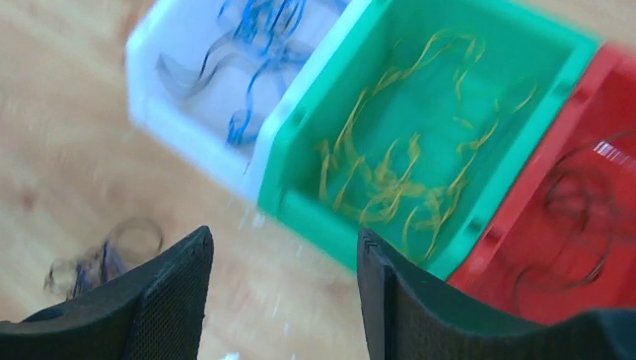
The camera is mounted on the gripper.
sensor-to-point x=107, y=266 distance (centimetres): 31.7
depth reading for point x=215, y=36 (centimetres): 31.7
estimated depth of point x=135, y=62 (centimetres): 27.5
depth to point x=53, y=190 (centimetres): 33.9
